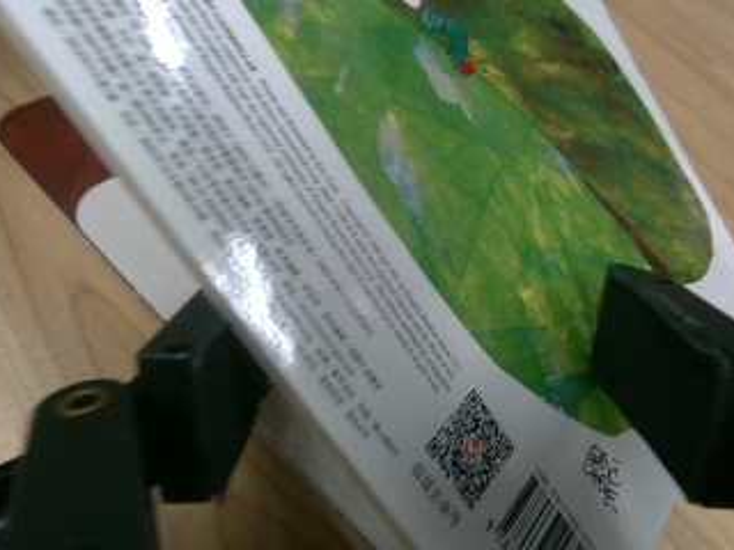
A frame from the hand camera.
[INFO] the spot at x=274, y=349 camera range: 3 inches.
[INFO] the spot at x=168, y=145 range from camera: 3 inches.
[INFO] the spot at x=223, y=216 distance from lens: 3 inches.
